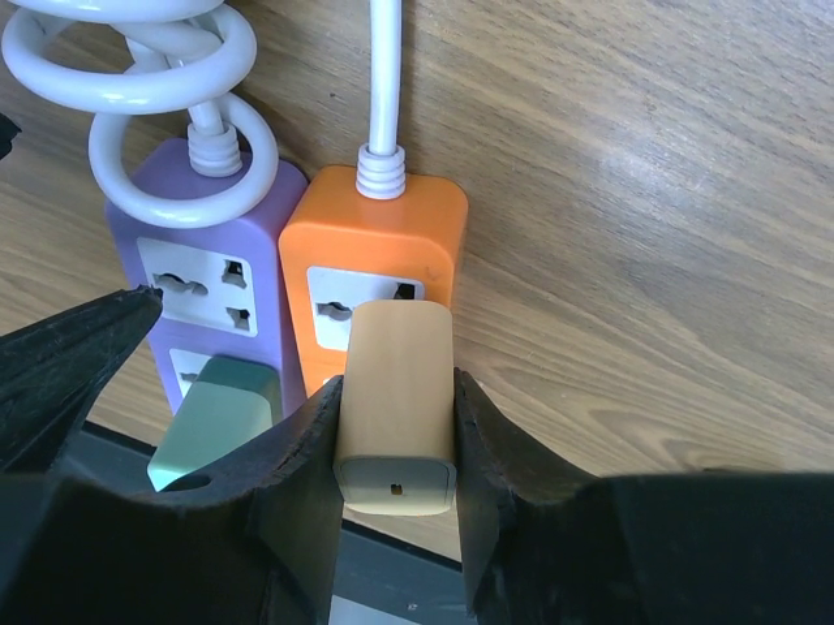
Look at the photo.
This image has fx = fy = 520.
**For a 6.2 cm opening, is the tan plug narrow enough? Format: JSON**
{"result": true}

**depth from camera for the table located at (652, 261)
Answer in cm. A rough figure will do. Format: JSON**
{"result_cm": 16}

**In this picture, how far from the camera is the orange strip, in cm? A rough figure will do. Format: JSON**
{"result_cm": 14}

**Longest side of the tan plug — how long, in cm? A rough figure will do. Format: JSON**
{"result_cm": 5}

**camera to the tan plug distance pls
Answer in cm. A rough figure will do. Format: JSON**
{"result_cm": 12}

